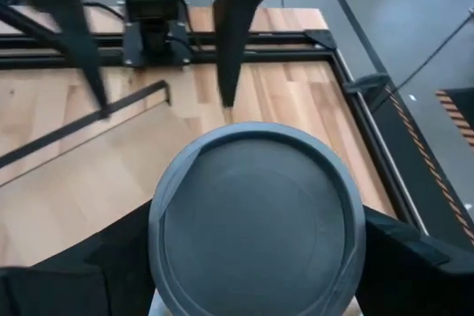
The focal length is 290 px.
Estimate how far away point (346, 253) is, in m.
0.088
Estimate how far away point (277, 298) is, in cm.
8.9
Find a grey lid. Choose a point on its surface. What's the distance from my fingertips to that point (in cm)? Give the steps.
Where the fingertips would meet: pixel (252, 205), depth ≈ 10.9 cm
Grey lid: pixel (257, 221), depth ≈ 9.6 cm
Forward = object depth - fingertip depth = 9.6 - 10.9 = -1.3 cm
Right of the fingertips ≈ 0.0 cm
Down from the fingertips ≈ 0.3 cm
Distance = sqrt(forward^2 + right^2 + down^2) = sqrt((-1.3)^2 + 0.0^2 + 0.3^2) = 1.3 cm
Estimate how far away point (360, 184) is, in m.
0.494
